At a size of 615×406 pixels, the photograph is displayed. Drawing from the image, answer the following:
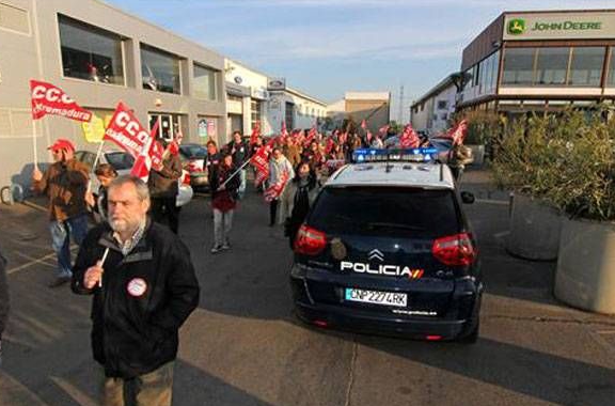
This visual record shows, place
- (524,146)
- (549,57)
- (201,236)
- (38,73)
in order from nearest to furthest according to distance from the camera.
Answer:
(524,146), (201,236), (38,73), (549,57)

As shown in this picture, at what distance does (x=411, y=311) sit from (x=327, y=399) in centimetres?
96

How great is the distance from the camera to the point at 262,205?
35.7 feet

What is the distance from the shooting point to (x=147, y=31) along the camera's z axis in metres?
18.4

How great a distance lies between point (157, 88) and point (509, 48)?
22.8m

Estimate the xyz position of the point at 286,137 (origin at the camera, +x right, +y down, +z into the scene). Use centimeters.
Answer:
(-65, -204, 1282)

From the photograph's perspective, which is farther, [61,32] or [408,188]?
[61,32]

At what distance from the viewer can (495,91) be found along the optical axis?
2854 cm

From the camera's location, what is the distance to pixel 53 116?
12.7 m

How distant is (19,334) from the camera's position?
413cm

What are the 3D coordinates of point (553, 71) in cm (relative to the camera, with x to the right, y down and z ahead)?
(1661, -890, 2792)

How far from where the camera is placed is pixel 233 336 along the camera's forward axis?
4078mm

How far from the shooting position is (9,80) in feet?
36.6

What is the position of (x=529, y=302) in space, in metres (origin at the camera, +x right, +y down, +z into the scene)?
(2.58, 1.16, 4.82)

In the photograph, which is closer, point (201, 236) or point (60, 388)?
point (60, 388)

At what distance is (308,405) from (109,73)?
1687 centimetres

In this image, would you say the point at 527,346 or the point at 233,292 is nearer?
the point at 527,346

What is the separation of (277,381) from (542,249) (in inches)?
192

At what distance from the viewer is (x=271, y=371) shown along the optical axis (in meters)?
3.47

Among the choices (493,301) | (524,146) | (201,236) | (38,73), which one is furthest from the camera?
(38,73)

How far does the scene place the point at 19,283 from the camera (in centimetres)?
544

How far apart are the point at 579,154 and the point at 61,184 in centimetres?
625

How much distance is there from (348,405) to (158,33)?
2027 cm
